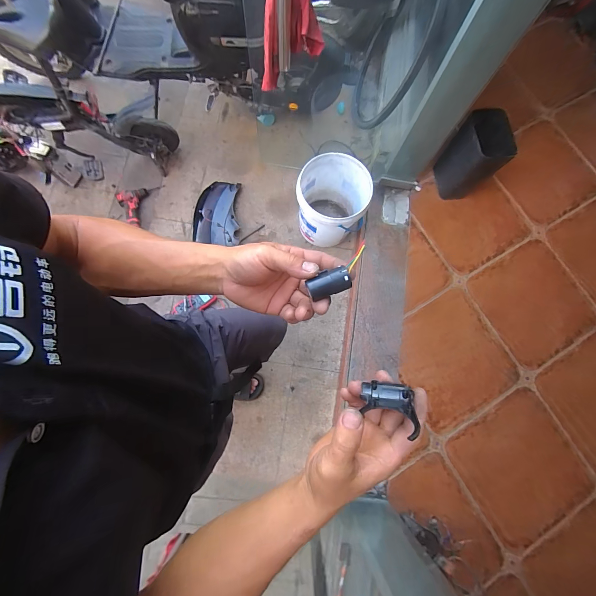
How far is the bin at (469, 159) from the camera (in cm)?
127.5
